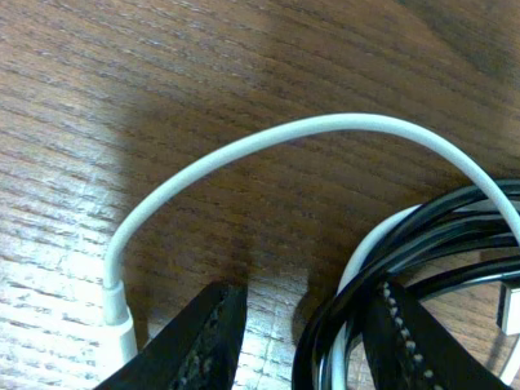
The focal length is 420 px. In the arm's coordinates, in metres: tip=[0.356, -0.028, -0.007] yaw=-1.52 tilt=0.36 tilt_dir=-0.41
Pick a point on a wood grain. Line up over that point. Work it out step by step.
Wood grain: at (102, 48)
Going straight down, the gripper lands at: (297, 294)
Gap right in the image: about -0.041 m
Gap up in the image: about 0.056 m
Image right, in the arm's axes = (cos(yaw), sin(yaw)) = (cos(-1.52), sin(-1.52)) = (0.051, -0.999)
Image up, in the arm's axes = (-sin(yaw), cos(yaw)) = (0.999, 0.051)
Move = gap right * image right + gap up * image up = -0.041 * (0.051, -0.999) + 0.056 * (0.999, 0.051) = (0.054, 0.044) m
Goal = tip + move = (0.356, -0.028) + (0.054, 0.044) = (0.410, 0.016) m
Length of the move = sqrt(0.054^2 + 0.044^2) = 0.070 m
Lined up already (within 0.02 m)? 0.070 >= 0.02, so no
